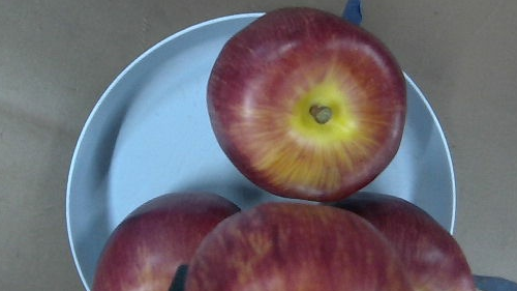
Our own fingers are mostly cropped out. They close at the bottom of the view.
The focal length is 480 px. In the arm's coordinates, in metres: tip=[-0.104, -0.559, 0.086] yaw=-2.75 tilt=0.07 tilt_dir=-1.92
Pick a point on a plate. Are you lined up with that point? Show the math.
Plate: at (146, 145)
Where the gripper would land: (261, 220)
Error right in the picture ~ -0.057 m
Error up in the picture ~ 0.041 m
Picture right, in the arm's axes = (cos(yaw), sin(yaw)) = (cos(-2.75), sin(-2.75)) = (-0.924, -0.382)
Picture up, in the arm's axes = (-sin(yaw), cos(yaw)) = (0.382, -0.924)
Move = error right * picture right + error up * picture up = -0.057 * (-0.924, -0.382) + 0.041 * (0.382, -0.924) = (0.068, -0.016) m
Goal = tip + move = (-0.104, -0.559) + (0.068, -0.016) = (-0.036, -0.575) m
Length of the move = sqrt(0.068**2 + (-0.016)**2) = 0.070 m
Lined up (within 0.02 m)? 0.070 >= 0.02, so no
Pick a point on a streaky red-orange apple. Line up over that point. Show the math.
Streaky red-orange apple: at (307, 94)
Where the gripper would land: (261, 220)
Error right in the picture ~ 0.011 m
Error up in the picture ~ 0.064 m
Picture right, in the arm's axes = (cos(yaw), sin(yaw)) = (cos(-2.75), sin(-2.75)) = (-0.924, -0.382)
Picture up, in the arm's axes = (-sin(yaw), cos(yaw)) = (0.382, -0.924)
Move = error right * picture right + error up * picture up = 0.011 * (-0.924, -0.382) + 0.064 * (0.382, -0.924) = (0.014, -0.063) m
Goal = tip + move = (-0.104, -0.559) + (0.014, -0.063) = (-0.090, -0.622) m
Length of the move = sqrt(0.014**2 + (-0.063)**2) = 0.065 m
Already lined up (within 0.02 m)? 0.065 >= 0.02, so no
